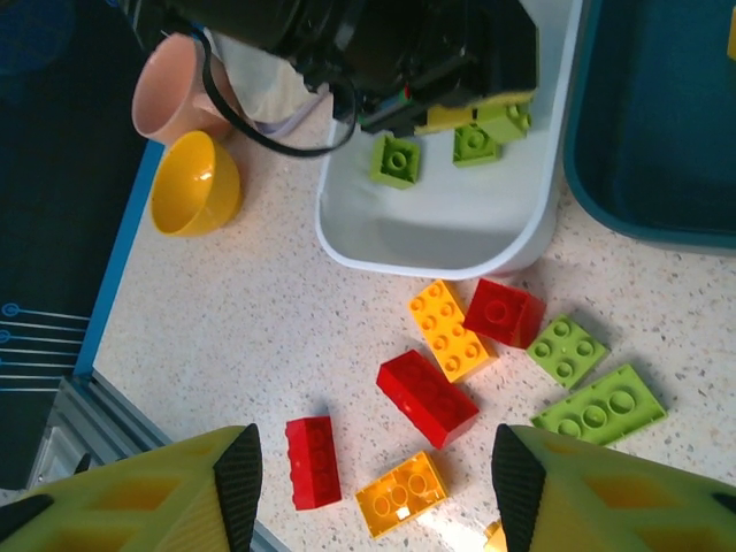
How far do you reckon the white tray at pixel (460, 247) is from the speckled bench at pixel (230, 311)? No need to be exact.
Approximately 254 mm.
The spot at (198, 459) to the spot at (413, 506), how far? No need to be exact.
Straight line: 248 mm.
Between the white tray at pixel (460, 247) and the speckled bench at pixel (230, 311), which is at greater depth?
Looks like the speckled bench.
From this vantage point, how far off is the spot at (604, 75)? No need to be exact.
Looks like 246 mm.
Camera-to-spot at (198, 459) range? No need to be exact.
I'd estimate 74 mm.
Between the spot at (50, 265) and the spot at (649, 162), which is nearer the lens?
The closer one is the spot at (649, 162).
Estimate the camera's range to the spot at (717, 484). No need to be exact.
65 mm.
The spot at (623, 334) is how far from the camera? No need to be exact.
Looks like 254 mm.
